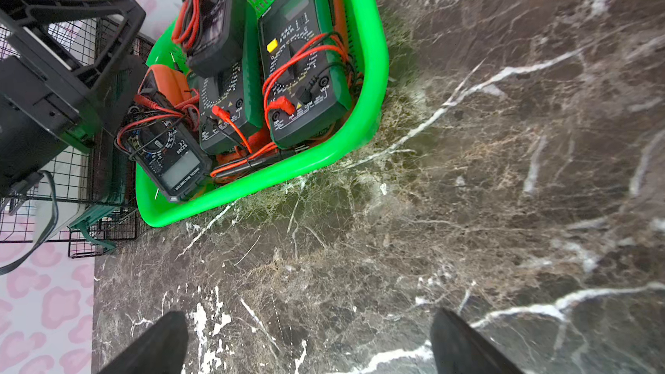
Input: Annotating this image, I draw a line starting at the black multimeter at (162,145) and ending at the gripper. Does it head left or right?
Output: right
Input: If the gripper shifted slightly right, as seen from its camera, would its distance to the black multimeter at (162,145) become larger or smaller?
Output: larger
